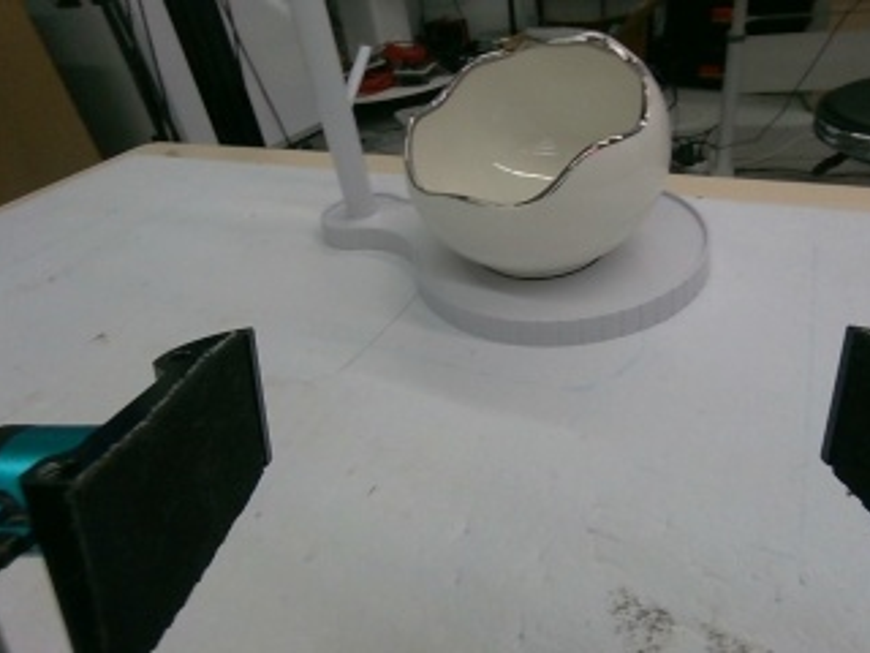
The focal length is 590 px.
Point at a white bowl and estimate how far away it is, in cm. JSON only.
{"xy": [539, 140], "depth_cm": 34.4}
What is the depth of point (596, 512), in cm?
20.9
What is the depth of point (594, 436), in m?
0.237
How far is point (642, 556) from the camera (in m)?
0.194
